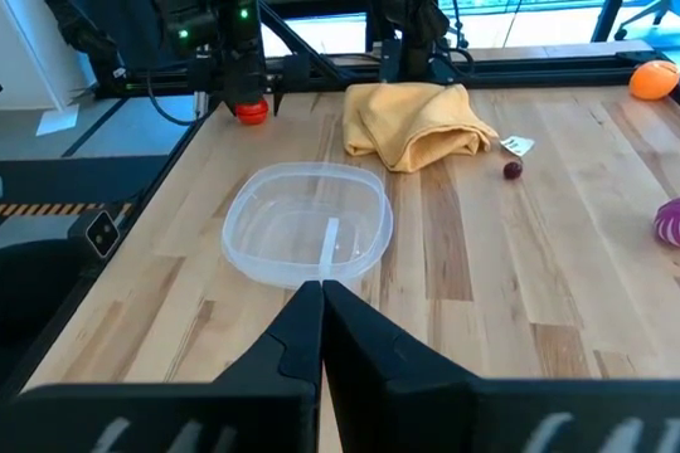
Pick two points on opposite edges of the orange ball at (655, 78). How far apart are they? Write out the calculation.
Real span: about 5.7 cm
Edge pixels: (655, 61), (655, 100)
Span in pixels = 100 - 61 = 39 px
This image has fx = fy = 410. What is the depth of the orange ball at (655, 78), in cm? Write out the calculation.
Depth = focal length * real span / span in pixels = 410 * 5.7 / 39 = 59.9 cm
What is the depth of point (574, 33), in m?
2.89
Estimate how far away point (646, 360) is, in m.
0.33
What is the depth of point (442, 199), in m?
0.51
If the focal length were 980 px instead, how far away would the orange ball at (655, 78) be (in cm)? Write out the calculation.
Depth = focal length * real span / span in pixels = 980 * 5.7 / 39 = 143.2 cm
